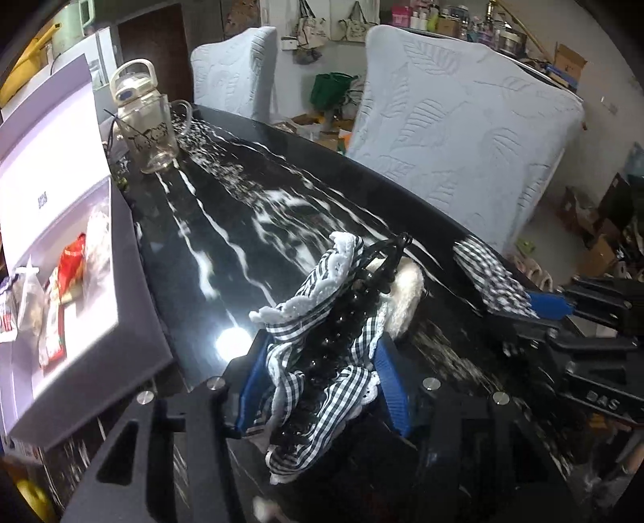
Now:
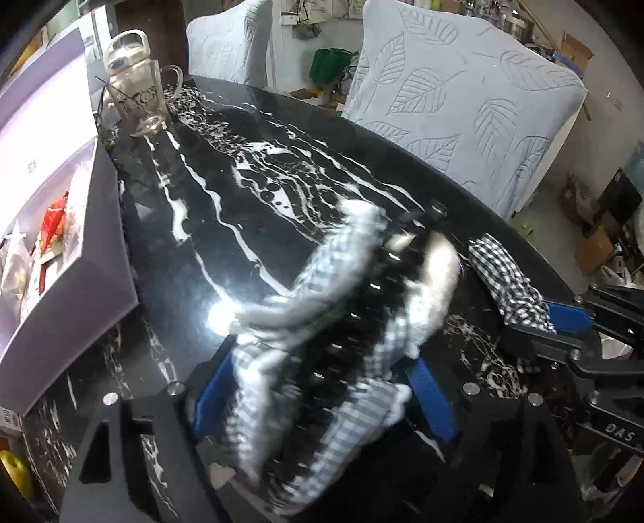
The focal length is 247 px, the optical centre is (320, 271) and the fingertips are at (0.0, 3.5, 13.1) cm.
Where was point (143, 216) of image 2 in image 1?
[165, 265]
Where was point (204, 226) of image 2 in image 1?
[232, 283]
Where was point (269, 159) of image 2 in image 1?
[288, 212]
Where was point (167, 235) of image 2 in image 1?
[194, 290]
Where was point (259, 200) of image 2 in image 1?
[283, 257]
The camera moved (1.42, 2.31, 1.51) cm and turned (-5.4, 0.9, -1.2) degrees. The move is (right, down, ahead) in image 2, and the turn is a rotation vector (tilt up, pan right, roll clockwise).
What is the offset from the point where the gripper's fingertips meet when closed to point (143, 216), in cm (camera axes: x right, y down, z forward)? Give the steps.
Match in image 1: (165, 265)
Lens distortion: too large to triangulate
Depth by eye ≈ 16.9 cm
Right of the camera ≈ -15.2 cm
Down from the camera ≈ -4.7 cm
Offset = (right, down, depth) − fingertips = (-15.2, -4.7, 16.9) − (0.0, 3.5, 13.1) = (-15.2, -8.2, 3.8) cm
Would closing now pinch that exact spot? no
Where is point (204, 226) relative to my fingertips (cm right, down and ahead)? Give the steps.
Match in image 1: (232, 283)
Lens distortion: too large to triangulate
Depth by eye ≈ 16.1 cm
Right of the camera ≈ -8.3 cm
Down from the camera ≈ -3.2 cm
Offset = (right, down, depth) − fingertips = (-8.3, -3.2, 16.1) − (0.0, 3.5, 13.1) = (-8.3, -6.7, 3.0) cm
Would closing now pinch that exact spot? no
